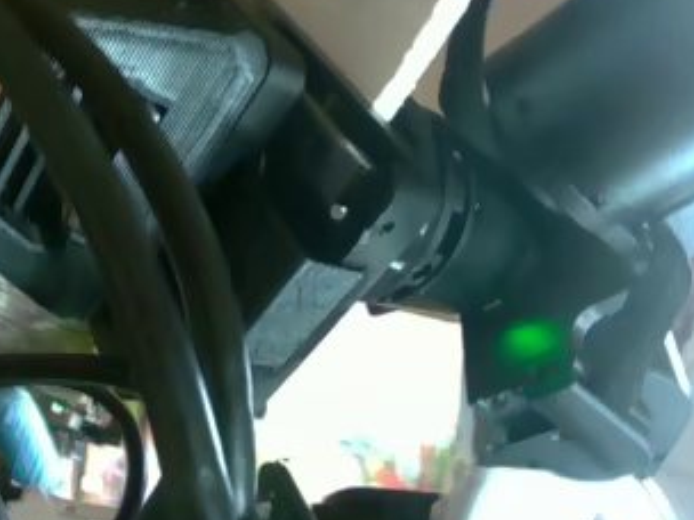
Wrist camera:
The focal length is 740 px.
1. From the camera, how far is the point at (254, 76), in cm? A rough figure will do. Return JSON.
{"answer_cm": 12}
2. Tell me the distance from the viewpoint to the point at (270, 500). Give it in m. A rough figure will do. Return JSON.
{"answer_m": 0.08}
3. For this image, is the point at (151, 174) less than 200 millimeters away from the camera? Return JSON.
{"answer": true}
